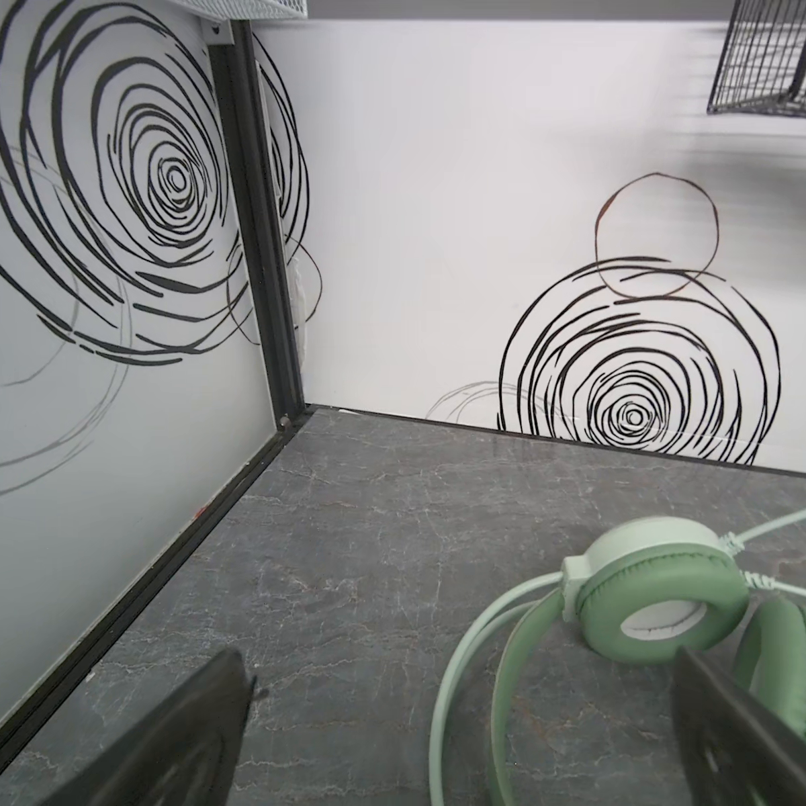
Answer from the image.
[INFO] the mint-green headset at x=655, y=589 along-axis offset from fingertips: 4.8 inches
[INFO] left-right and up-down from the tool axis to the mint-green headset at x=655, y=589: 4.4 inches right, 4.3 inches down
